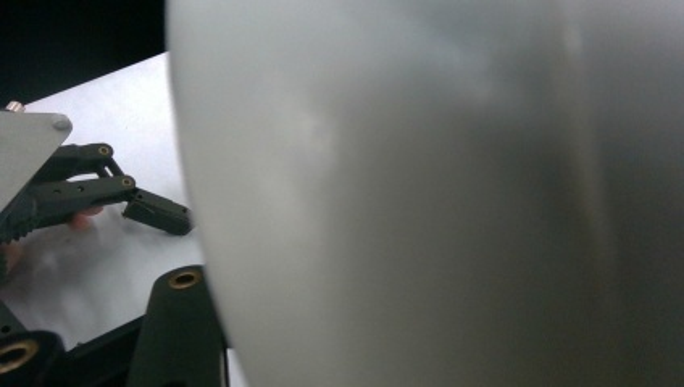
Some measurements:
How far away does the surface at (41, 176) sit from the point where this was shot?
approx. 17.9 centimetres
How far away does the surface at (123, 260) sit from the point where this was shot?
approx. 22.4 centimetres
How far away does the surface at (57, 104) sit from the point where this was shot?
approx. 30.0 centimetres
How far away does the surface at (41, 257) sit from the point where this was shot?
approx. 22.4 centimetres
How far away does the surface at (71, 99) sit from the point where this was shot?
approx. 30.5 centimetres
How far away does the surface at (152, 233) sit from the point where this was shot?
approx. 23.5 centimetres
